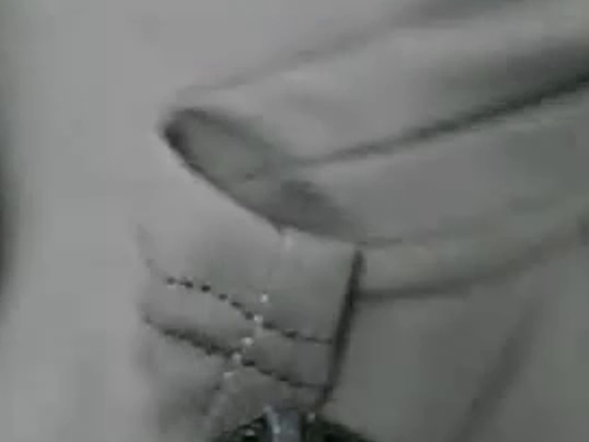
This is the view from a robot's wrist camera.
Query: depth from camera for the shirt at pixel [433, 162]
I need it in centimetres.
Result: 14.3
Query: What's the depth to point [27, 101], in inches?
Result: 5.8
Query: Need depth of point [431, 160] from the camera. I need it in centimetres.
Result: 14.3
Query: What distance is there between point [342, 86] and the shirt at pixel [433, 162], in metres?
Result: 0.017
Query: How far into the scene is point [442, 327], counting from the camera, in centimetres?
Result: 14.3
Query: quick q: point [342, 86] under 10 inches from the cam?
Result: yes
